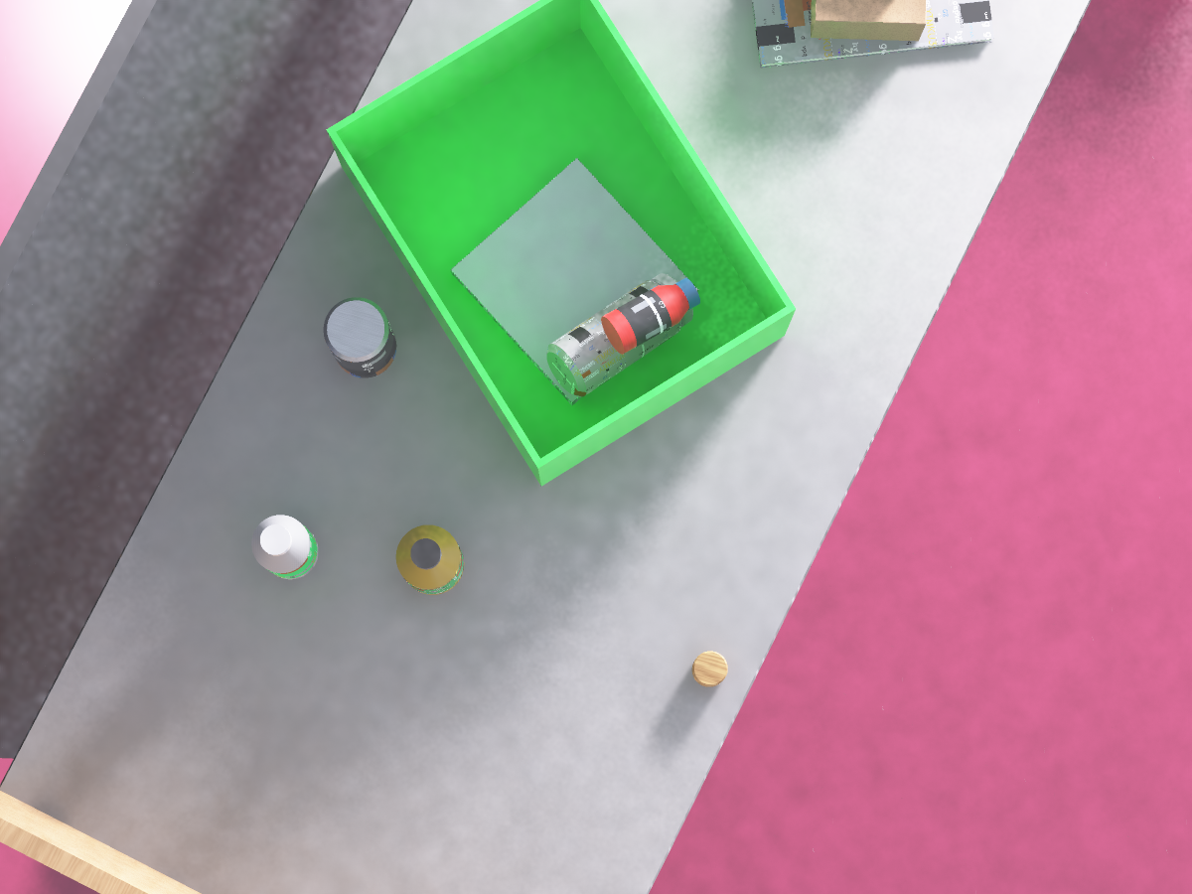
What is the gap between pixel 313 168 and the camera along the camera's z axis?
3638 millimetres

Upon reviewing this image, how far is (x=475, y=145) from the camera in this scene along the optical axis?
3.02m

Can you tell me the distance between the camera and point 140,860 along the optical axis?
2.93 meters

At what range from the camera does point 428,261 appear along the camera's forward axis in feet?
9.85

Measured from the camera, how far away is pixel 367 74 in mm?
3681

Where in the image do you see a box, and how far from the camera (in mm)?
(560, 263), 2982 mm

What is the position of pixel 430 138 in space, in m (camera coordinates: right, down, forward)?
(-0.175, -0.325, 3.018)

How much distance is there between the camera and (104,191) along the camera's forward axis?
8.938 feet

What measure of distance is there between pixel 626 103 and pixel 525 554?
1.604 feet

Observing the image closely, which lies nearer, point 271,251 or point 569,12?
point 569,12

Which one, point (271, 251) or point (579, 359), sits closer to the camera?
point (579, 359)

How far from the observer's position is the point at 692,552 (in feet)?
9.74

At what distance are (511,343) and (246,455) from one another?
29.9cm

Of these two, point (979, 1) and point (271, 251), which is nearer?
point (979, 1)

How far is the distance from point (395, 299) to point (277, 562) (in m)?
0.33

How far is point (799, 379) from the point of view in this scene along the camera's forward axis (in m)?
2.99

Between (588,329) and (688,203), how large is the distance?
209mm

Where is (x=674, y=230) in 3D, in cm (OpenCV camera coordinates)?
(8.3, -22.7, 300.7)
